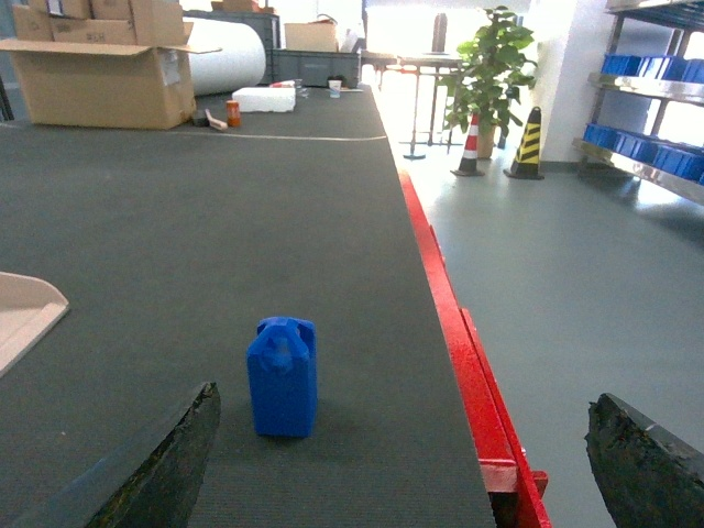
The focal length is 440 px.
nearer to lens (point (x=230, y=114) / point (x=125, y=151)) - Point (x=125, y=151)
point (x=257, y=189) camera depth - 96.1cm
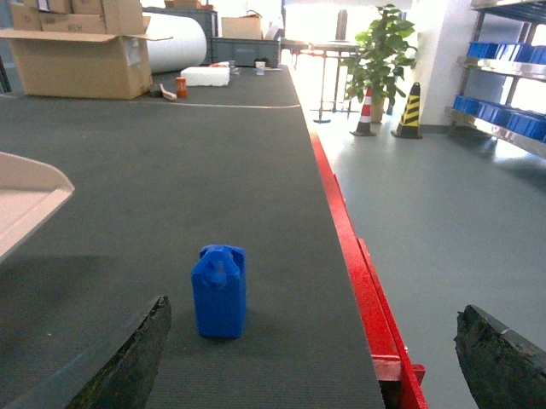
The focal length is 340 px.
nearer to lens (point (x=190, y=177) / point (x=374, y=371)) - Point (x=374, y=371)
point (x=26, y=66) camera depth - 143.5cm
